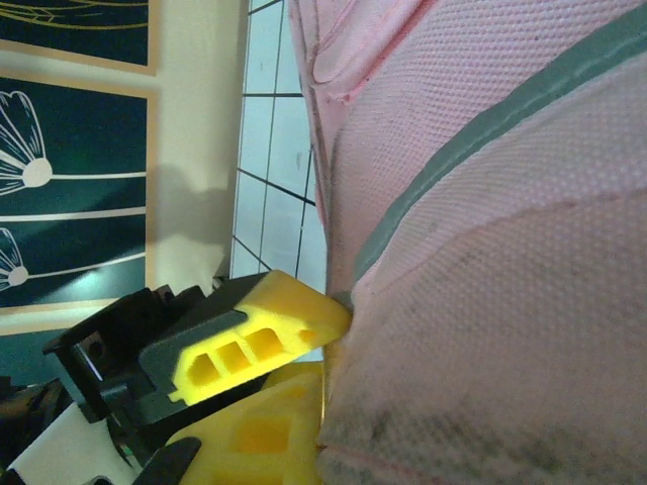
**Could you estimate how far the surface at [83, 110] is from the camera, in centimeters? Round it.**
That's 53 centimeters.

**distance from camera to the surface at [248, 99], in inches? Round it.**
About 21 inches.

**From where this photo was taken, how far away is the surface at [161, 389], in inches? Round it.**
Approximately 5 inches.

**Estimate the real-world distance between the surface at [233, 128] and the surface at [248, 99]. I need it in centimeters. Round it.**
Around 11 centimeters, point to point.

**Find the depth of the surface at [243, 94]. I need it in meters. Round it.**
Roughly 0.54 meters.

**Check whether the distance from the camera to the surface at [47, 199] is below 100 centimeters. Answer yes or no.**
yes

